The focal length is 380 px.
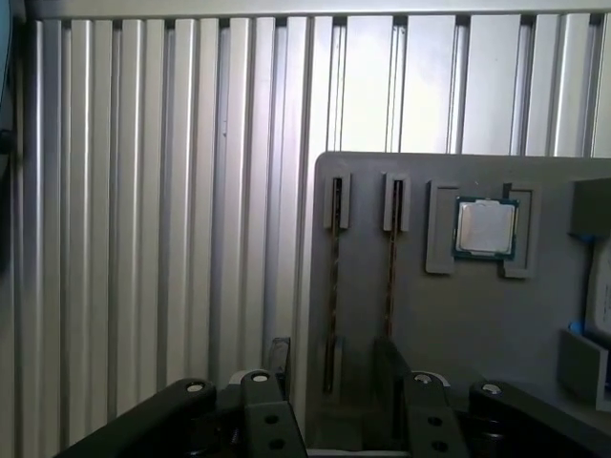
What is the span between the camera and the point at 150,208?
267 mm

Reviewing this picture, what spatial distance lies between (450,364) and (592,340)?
82mm

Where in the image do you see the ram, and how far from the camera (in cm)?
[332, 278], 24.8 cm

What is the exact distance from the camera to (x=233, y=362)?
0.27m

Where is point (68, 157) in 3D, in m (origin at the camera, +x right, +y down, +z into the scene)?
(-0.174, -0.055, 0.273)

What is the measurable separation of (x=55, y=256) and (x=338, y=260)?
21.0 centimetres

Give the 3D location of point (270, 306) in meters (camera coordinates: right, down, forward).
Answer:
(-0.025, 0.051, 0.262)

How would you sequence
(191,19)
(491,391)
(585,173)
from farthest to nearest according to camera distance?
(191,19), (585,173), (491,391)

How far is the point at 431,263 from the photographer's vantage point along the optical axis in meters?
0.23

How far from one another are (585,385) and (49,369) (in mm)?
362

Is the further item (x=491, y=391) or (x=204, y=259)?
(x=204, y=259)

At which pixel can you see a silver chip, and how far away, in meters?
(485, 226), 0.224 meters

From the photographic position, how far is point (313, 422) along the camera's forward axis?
258mm

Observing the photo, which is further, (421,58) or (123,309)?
(123,309)

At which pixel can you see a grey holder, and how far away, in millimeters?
(476, 324), 240 millimeters

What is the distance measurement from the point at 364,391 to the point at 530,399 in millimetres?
165

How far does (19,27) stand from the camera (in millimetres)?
258

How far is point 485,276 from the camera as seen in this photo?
0.24m

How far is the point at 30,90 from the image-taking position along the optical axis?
0.898ft

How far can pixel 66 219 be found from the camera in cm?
27.6
